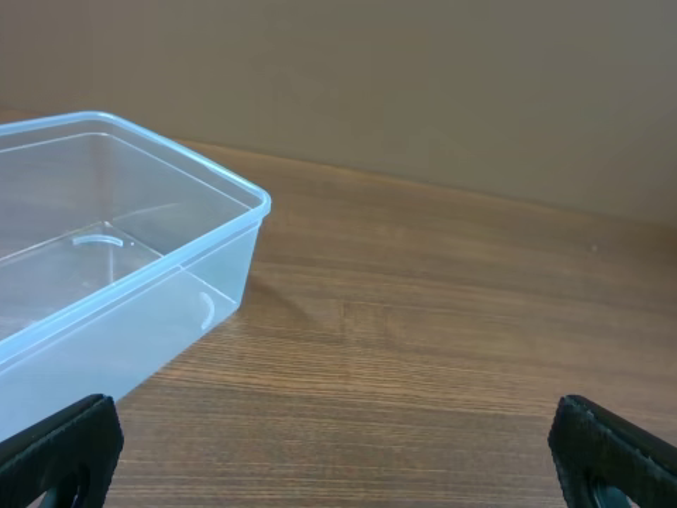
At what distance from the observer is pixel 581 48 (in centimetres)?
57.1

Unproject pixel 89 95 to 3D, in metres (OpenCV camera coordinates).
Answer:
(-0.299, -0.191, 0.547)

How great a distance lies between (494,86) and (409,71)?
11.6 cm

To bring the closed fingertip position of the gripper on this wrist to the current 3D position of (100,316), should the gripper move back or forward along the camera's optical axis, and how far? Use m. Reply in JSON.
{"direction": "forward", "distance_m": 0.115}

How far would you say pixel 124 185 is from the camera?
1.214ft

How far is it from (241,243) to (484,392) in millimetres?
205

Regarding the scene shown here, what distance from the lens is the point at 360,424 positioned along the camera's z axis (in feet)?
0.950

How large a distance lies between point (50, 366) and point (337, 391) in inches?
6.74

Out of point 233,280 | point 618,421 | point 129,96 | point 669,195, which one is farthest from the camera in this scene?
point 669,195

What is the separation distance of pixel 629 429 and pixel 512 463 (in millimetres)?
248

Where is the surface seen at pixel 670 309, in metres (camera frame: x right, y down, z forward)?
(0.365, 0.061, 0.496)

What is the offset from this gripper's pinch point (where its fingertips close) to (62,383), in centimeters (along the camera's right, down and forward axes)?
(-13.0, 2.7, 12.0)

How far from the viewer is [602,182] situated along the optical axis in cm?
68.8

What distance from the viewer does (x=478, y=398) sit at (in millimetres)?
329

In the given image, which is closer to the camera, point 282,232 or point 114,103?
point 282,232

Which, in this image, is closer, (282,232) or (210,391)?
(210,391)

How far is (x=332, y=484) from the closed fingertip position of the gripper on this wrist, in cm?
18.3

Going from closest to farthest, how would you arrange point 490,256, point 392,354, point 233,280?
point 233,280 < point 392,354 < point 490,256

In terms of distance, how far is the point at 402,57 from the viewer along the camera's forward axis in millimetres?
556

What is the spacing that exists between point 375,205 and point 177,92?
277 millimetres

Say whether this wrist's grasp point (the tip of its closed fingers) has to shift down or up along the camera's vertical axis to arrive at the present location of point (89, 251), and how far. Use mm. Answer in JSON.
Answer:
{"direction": "up", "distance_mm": 35}

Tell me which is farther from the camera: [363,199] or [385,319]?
[363,199]

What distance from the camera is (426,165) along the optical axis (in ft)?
2.110

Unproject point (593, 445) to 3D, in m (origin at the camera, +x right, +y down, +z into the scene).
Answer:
(0.045, 0.034, 0.080)

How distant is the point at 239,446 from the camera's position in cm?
25.9

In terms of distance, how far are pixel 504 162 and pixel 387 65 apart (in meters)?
0.225

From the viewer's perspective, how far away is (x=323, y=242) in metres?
0.458
